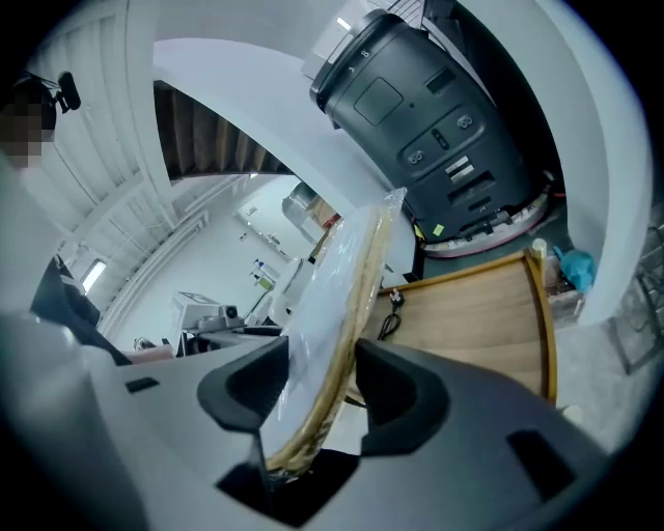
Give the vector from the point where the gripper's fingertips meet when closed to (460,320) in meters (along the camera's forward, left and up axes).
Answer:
(0.117, -0.253, -0.048)

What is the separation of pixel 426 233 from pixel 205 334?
2.975 ft

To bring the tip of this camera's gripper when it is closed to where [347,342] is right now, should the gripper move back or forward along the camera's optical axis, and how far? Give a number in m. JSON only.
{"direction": "back", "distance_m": 0.023}

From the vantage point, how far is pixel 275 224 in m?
3.50

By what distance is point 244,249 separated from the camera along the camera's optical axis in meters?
3.10

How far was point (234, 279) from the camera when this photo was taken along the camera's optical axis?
2877mm

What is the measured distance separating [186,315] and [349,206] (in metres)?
0.68

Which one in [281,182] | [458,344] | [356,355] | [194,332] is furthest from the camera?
[281,182]

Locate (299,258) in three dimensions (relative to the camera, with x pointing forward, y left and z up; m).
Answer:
(0.397, 0.064, 0.017)

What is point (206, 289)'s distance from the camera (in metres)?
2.58

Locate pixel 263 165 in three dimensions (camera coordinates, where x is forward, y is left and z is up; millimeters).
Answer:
(2118, 952, 1558)

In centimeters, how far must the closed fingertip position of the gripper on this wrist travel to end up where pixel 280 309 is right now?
26.9

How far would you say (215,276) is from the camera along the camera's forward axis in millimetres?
2710

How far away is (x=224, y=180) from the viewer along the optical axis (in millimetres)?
2432

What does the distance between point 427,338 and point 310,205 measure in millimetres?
1364

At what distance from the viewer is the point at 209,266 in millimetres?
2694

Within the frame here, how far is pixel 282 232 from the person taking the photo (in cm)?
353.3

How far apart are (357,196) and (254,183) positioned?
375.6 cm

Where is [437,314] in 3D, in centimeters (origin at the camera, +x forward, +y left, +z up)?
(27.2, -23.0, -10.1)

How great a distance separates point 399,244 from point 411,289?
49.6 cm

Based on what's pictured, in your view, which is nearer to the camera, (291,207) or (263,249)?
(291,207)

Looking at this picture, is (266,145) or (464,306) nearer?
(464,306)

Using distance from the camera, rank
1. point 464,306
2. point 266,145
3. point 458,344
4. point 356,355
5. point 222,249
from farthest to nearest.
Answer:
point 222,249
point 266,145
point 464,306
point 458,344
point 356,355

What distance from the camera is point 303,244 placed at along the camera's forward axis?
3649mm

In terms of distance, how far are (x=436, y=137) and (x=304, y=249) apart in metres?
3.36

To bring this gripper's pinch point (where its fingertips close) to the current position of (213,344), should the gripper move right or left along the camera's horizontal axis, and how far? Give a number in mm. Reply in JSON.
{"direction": "left", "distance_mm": 111}

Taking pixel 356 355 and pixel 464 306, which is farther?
pixel 464 306
